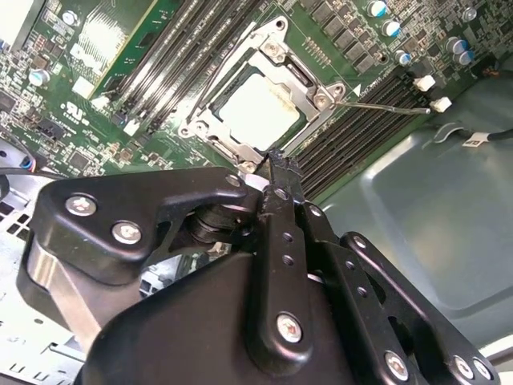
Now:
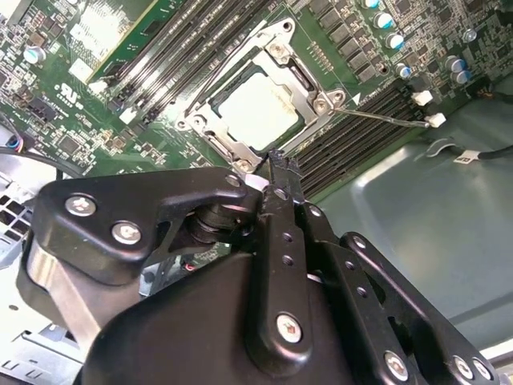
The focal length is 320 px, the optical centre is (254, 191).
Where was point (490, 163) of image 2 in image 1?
[500, 144]
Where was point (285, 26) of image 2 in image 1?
[278, 24]
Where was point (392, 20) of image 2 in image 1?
[386, 7]
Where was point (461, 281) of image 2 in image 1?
[477, 268]
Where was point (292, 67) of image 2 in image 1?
[289, 65]
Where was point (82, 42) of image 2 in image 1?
[83, 60]
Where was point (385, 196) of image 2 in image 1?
[395, 187]
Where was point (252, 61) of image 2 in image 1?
[247, 62]
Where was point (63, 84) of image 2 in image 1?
[68, 103]
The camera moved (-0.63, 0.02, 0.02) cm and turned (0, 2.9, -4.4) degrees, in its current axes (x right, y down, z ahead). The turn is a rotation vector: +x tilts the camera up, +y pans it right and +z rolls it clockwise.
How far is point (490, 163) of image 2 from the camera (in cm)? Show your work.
In image 1: (500, 144)
Lens distortion: small
Corrected for the turn = (500, 144) rotated by (0, -2.9, 4.4) degrees = (478, 163)
Parallax in x = 478 − 490 = -12 px
Pixels from centre = 478 − 254 = 224 px
Depth = (focal length × move right − pixels from centre × move ahead) / parallax = (320 × (-0.63) − 224 × 0.02) / (-12) = (-201.6 − 4.48) / (-12) = -206.08 / (-12) = 17.2 cm
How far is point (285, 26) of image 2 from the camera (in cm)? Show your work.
In image 1: (278, 24)
Lens distortion: small
Corrected for the turn = (278, 24) rotated by (0, -2.9, 4.4) degrees = (274, 26)
Parallax in x = 274 − 285 = -11 px
Pixels from centre = 274 − 254 = 20 px
Depth = (focal length × move right − pixels from centre × move ahead) / parallax = (320 × (-0.63) − 20 × 0.02) / (-11) = (-201.6 − 0.4) / (-11) = -202 / (-11) = 18.4 cm
